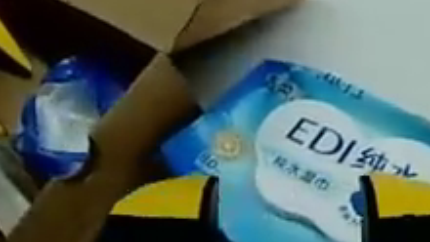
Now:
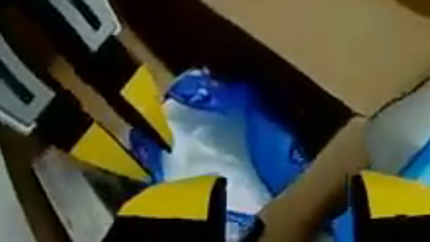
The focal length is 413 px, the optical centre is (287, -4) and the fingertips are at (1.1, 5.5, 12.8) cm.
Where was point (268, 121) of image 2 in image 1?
[114, 83]
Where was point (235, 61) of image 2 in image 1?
[90, 42]
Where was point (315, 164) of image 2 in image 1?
[128, 95]
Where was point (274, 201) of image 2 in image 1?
[98, 129]
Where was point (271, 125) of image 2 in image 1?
[115, 85]
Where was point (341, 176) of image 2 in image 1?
[157, 107]
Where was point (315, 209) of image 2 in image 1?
[144, 135]
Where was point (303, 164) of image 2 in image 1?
[121, 97]
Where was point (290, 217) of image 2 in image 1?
[119, 142]
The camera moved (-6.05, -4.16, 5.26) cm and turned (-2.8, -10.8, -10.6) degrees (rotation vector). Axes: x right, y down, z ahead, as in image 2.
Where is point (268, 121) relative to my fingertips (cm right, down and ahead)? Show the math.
Same point in image 1: (114, 83)
Lens distortion: significant, but it mostly cancels in the depth
Corrected for the turn = (114, 83) rotated by (2.8, 10.8, 10.6) degrees = (190, 34)
Shift in y = 34 - 121 = -87 px
Pixels from centre = 34 - (-4) = 38 px
Depth = (focal length * move down - pixels from centre * move ahead) / shift = (413 * (-4.16) - 38 * 5.26) / (-87) = (-1718.08 - 199.88) / (-87) = -1917.96 / (-87) = 22.0 cm
Right of the camera ~ -1.0 cm
Down from the camera ~ 7.0 cm
Offset = (right, down, depth) - fingertips = (-1.0, 7.0, 22.0) - (1.1, 5.5, 12.8) = (-2.1, 1.5, 9.2) cm
Between the fingers? no
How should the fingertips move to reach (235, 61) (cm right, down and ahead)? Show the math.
Same point in image 1: (90, 42)
Lens distortion: significant, but it mostly cancels in the depth
Corrected for the turn = (90, 42) rotated by (2.8, 10.8, 10.6) degrees = (176, -8)
Shift in y = -8 - 61 = -69 px
Pixels from centre = -8 - (-4) = -4 px
Depth = (focal length * move down - pixels from centre * move ahead) / shift = (413 * (-4.16) - (-4) * 5.26) / (-69) = (-1718.08 - (-21.04)) / (-69) = -1697.04 / (-69) = 24.6 cm
Right of the camera = (x - centre x) * depth / focal length = (235 - 287) * 24.6 / 413 = -3.1 cm
Down from the camera = (y - centre y) * depth / focal length = (61 - (-4)) * 24.6 / 413 = 3.9 cm
Offset = (right, down, depth) - fingertips = (-3.1, 3.9, 24.6) - (1.1, 5.5, 12.8) = (-4.2, -1.6, 11.8) cm
Between the fingers? no
